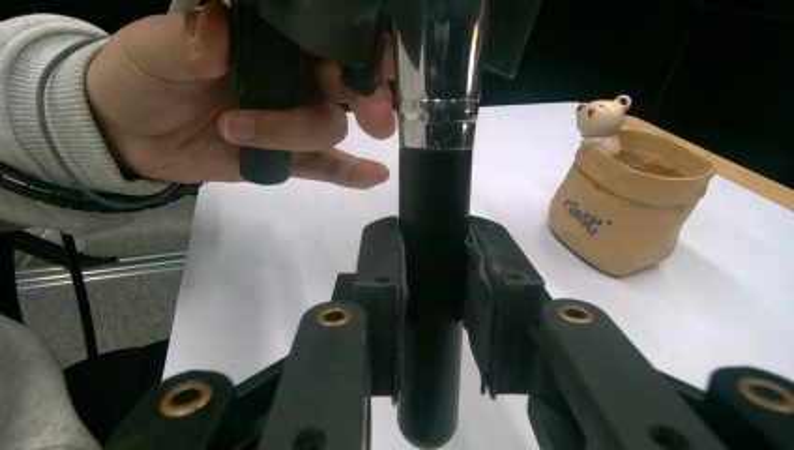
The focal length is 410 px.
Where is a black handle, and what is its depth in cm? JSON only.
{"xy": [266, 55], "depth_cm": 16.7}
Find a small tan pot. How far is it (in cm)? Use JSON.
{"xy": [626, 195], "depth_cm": 24.4}
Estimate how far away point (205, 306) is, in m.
0.230
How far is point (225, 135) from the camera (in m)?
0.169
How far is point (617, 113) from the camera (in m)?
0.250
